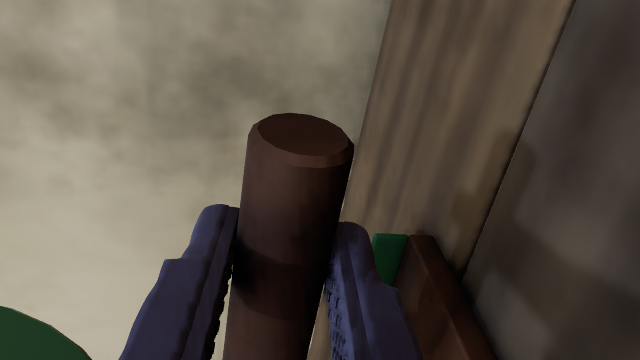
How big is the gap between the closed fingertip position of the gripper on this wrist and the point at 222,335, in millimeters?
466

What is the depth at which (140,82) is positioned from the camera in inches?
16.91

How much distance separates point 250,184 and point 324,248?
26 millimetres

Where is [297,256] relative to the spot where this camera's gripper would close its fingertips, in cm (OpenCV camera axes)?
(0.6, 0.2, -3.0)

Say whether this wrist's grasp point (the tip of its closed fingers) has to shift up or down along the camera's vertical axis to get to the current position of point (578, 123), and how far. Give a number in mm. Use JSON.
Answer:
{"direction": "up", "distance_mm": 38}

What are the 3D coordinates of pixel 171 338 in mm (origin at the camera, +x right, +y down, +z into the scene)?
(-27, 29, 98)

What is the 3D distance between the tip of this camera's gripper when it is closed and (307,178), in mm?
47

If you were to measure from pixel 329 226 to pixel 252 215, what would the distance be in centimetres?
2.0

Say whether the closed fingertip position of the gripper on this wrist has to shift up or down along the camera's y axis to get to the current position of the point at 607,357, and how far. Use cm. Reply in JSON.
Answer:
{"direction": "down", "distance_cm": 3.7}

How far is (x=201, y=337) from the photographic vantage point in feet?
0.331

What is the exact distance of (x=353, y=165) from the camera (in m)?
0.460

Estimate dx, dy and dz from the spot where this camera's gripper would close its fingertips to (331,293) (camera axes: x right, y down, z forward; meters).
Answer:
(0.015, 0.013, -0.022)

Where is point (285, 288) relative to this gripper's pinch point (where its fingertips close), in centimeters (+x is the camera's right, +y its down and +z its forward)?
(0.2, 1.1, -2.4)

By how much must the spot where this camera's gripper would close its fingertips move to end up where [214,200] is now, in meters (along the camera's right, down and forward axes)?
(-0.087, 0.001, 0.333)

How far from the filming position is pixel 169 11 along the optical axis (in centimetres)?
40.4

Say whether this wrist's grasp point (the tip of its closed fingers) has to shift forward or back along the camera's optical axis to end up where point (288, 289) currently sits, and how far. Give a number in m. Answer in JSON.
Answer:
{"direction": "back", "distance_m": 0.024}

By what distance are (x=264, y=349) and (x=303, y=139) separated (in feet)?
0.210

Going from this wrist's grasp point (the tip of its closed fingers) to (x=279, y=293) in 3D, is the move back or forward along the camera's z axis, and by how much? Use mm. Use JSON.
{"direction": "back", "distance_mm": 24}

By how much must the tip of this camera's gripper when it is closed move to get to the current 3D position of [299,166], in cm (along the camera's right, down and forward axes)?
(0.7, -2.1, -4.4)

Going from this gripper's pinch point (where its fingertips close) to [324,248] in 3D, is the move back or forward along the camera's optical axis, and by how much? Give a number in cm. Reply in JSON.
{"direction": "back", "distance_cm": 2.6}
